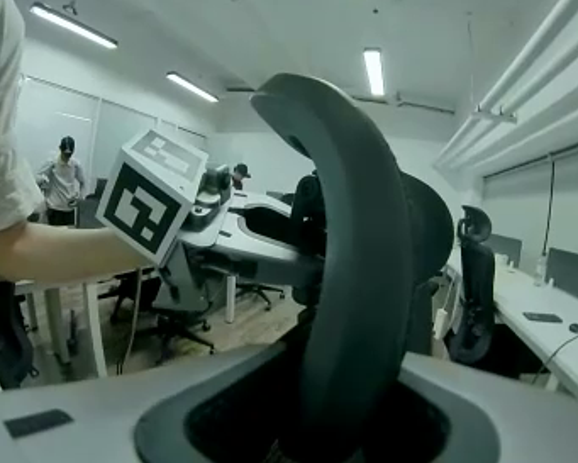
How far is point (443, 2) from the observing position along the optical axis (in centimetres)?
168.5

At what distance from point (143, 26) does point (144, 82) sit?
92.8 cm

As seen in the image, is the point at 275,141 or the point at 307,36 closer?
the point at 307,36

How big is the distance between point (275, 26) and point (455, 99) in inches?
123.52

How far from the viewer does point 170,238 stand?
182mm

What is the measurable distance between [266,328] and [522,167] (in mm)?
3034

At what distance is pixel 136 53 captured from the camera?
3.370 meters

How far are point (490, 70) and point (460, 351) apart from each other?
3389 mm

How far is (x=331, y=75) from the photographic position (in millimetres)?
4000

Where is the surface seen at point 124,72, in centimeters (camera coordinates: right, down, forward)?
(-266.9, -249.5, 335.5)

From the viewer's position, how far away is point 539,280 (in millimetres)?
1130

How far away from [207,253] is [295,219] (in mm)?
84

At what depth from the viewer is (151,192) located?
169 millimetres

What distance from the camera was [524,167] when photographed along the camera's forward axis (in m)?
1.971

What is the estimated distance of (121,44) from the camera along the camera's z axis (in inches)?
121.12

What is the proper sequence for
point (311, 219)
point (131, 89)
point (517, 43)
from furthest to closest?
point (131, 89), point (517, 43), point (311, 219)

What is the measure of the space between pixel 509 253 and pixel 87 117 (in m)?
5.294

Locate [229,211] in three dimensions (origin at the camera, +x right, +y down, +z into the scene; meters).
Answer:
(-0.056, -0.019, 0.237)

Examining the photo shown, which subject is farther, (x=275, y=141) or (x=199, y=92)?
(x=275, y=141)

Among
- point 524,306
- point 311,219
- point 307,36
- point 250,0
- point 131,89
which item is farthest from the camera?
point 131,89

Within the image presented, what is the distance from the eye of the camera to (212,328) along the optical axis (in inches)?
81.87

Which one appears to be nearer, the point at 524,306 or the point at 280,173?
the point at 524,306

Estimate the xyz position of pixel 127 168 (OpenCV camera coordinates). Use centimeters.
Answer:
(-11.4, -4.3, 16.5)
